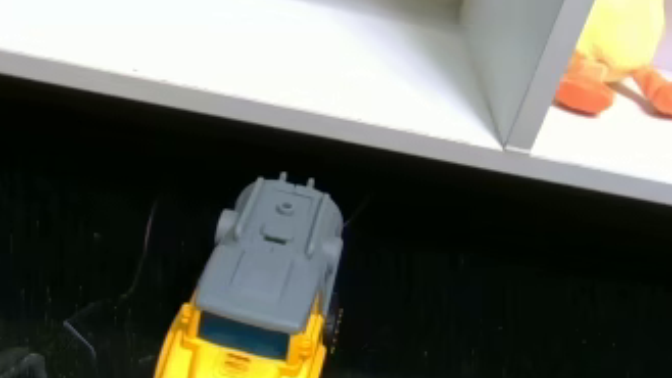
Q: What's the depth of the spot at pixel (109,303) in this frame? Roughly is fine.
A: ~30cm
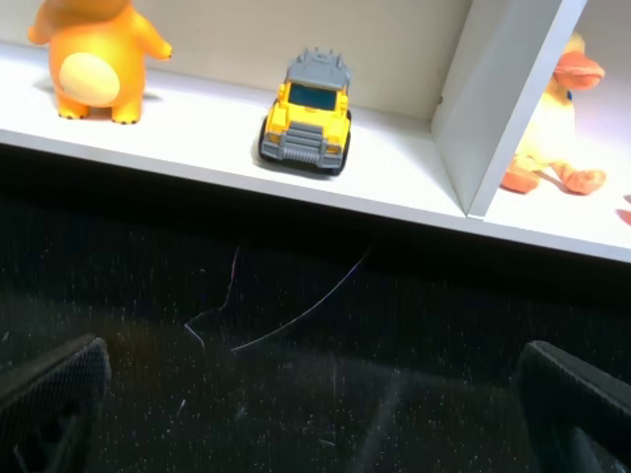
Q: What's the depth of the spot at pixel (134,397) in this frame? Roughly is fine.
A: ~24cm
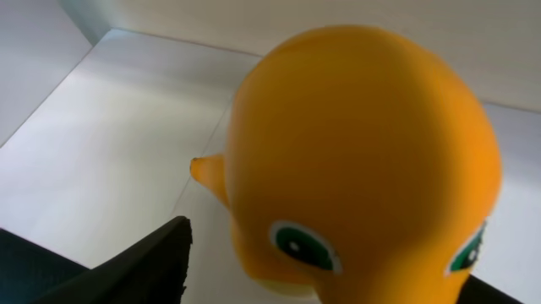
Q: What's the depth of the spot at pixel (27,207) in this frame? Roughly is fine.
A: ~18cm
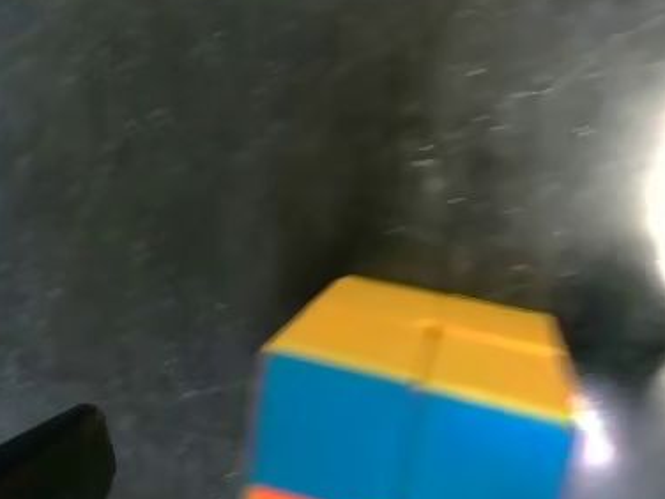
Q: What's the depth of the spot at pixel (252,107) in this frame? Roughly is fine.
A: ~14cm
